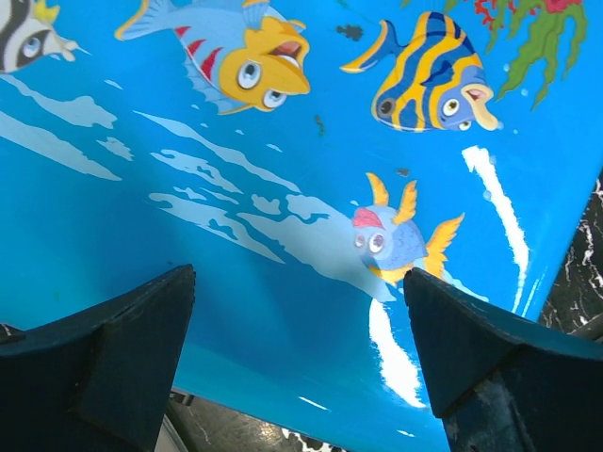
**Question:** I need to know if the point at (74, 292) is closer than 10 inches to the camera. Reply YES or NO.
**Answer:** YES

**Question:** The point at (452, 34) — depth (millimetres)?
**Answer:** 175 millimetres

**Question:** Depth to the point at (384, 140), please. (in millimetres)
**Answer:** 169 millimetres

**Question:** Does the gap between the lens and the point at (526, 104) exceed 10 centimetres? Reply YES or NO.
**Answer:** YES

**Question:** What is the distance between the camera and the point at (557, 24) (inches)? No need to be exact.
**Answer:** 7 inches

